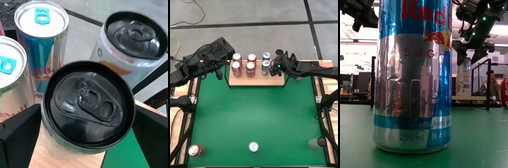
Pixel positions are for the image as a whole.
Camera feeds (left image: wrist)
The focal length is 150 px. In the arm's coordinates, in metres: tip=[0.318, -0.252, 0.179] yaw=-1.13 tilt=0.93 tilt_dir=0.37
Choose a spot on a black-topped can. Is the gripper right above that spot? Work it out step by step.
Black-topped can: at (87, 109)
Where the gripper would land: (86, 110)
Offset right in the image ≈ -0.004 m
Offset up in the image ≈ -0.008 m
Image right, in the arm's axes = (cos(yaw), sin(yaw)) = (cos(-1.13), sin(-1.13)) = (0.427, -0.904)
Image up, in the arm's axes = (-sin(yaw), cos(yaw)) = (0.904, 0.427)
Move = offset right · image right + offset up · image up = -0.004 · (0.427, -0.904) + (-0.008) · (0.904, 0.427) = (-0.009, 0.000) m
Target = tip + move = (0.318, -0.252) + (-0.009, 0.000) = (0.309, -0.252) m
Length of the move = √((-0.009)² + 0.000²) = 0.009 m
Lined up (within 0.02 m)? 0.009 < 0.02, so yes
